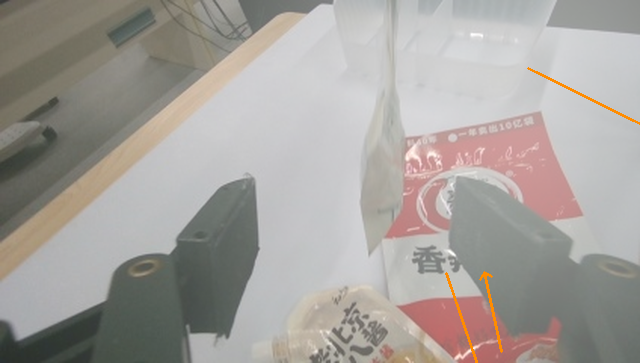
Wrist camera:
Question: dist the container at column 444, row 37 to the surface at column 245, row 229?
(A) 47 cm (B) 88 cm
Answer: (A) 47 cm

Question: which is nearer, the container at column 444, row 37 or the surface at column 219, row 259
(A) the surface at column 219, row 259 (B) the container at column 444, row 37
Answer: (A) the surface at column 219, row 259

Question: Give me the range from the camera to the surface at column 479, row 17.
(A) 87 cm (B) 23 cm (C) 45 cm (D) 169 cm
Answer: (C) 45 cm

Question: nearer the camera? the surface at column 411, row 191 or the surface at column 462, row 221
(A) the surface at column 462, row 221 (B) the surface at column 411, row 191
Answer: (A) the surface at column 462, row 221

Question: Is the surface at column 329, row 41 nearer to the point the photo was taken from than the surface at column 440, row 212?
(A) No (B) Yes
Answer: (A) No

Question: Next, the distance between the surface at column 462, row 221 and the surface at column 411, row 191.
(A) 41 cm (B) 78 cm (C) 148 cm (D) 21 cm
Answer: (D) 21 cm

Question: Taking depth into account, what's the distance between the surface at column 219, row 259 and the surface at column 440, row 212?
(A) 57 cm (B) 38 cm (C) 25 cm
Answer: (C) 25 cm

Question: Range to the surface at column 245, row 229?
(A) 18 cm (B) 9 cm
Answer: (B) 9 cm

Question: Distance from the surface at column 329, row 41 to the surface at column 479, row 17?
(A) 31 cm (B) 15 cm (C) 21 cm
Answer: (C) 21 cm

